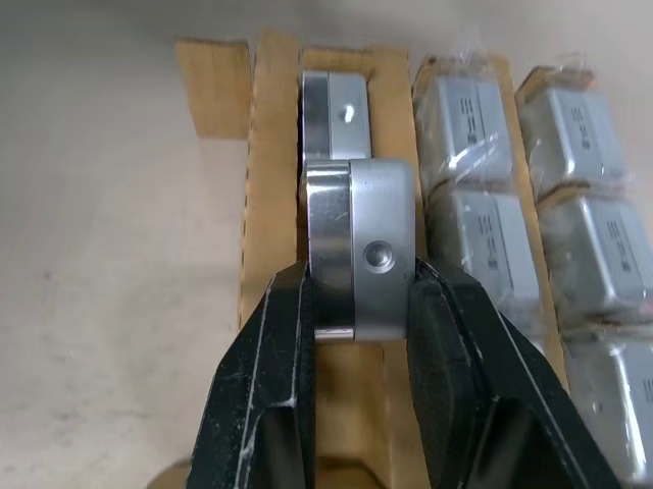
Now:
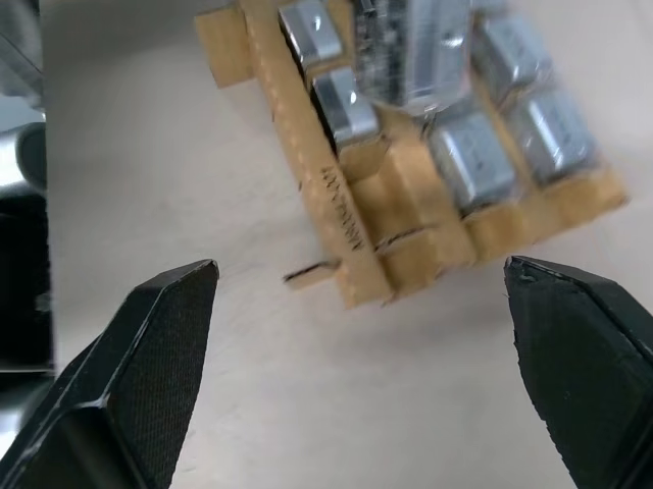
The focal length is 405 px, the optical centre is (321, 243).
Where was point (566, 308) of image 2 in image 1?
on the gripper
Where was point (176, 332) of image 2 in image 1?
on the gripper
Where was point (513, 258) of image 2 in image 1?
on the gripper
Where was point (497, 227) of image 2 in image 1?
out of view
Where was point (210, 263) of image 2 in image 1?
on the gripper
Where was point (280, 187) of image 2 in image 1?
[213, 310]
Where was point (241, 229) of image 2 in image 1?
[129, 352]
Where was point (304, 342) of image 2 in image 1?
out of view
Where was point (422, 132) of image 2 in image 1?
hidden
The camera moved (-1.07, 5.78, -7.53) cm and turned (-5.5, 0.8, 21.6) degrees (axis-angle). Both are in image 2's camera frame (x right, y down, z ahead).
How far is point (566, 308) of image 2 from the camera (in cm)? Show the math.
Match in image 1: it moves with the camera, so can't triangulate
Depth by eye ≈ 7.4 cm
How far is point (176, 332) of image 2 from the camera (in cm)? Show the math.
Match in image 1: it moves with the camera, so can't triangulate
Depth by eye ≈ 7.4 cm
